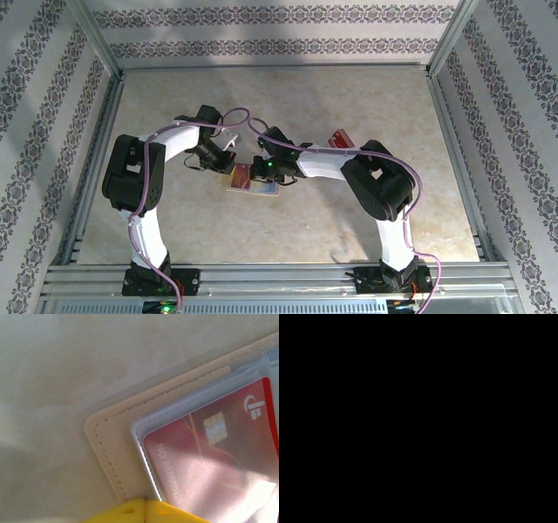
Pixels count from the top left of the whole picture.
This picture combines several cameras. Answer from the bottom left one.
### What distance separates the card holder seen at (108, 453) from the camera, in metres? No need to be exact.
Its depth is about 0.09m.

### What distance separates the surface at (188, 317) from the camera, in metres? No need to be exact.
Its depth is about 0.08m.

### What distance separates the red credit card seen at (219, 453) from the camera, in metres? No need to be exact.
Its depth is about 0.09m.

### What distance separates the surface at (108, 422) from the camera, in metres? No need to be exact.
Its depth is about 0.08m.

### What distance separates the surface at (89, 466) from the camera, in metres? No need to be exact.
Its depth is about 0.09m.

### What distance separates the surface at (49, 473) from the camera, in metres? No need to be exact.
Its depth is about 0.08m.

